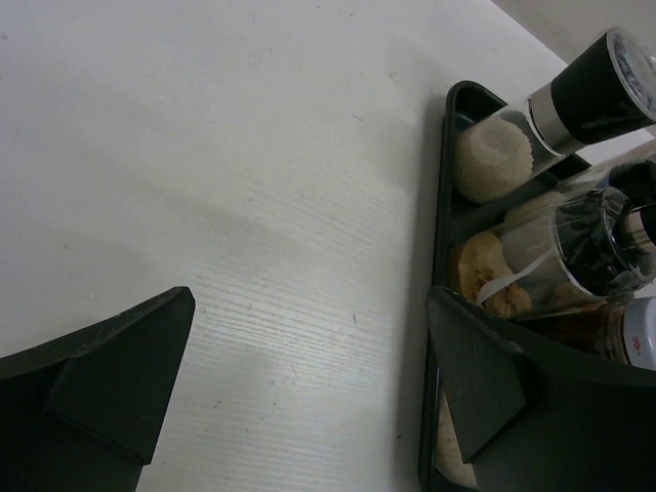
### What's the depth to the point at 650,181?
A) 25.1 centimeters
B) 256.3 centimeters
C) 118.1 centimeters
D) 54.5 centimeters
A

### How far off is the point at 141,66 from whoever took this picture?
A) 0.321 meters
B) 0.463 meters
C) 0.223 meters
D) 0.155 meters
C

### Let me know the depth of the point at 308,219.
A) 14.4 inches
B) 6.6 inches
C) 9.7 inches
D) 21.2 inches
C

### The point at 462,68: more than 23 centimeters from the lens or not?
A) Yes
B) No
A

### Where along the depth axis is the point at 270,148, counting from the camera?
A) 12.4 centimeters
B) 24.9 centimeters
B

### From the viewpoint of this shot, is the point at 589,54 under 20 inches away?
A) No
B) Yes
B

